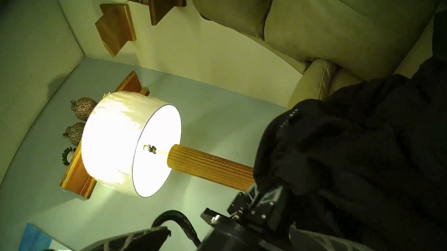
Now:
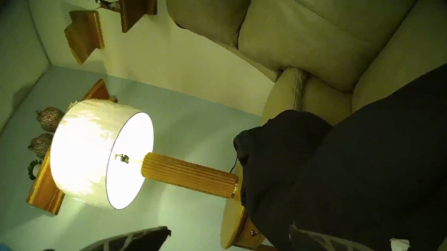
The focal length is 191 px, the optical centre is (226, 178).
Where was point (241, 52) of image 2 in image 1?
[267, 43]
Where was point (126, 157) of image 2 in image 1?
[153, 148]
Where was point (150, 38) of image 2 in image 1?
[180, 30]
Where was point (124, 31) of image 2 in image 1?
[153, 24]
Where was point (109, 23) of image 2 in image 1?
[139, 16]
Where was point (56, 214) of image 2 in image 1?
[88, 198]
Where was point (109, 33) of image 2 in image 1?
[139, 25]
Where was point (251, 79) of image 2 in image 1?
[282, 71]
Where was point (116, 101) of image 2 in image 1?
[147, 93]
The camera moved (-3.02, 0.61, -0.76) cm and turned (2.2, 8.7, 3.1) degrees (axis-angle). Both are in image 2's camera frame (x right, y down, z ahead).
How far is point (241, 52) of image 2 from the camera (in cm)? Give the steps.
Match in image 1: (267, 43)
Lens distortion: too large to triangulate
Depth: about 60.9 cm
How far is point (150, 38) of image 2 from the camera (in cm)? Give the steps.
Match in image 1: (180, 30)
Lens distortion: too large to triangulate
Depth: about 111.4 cm
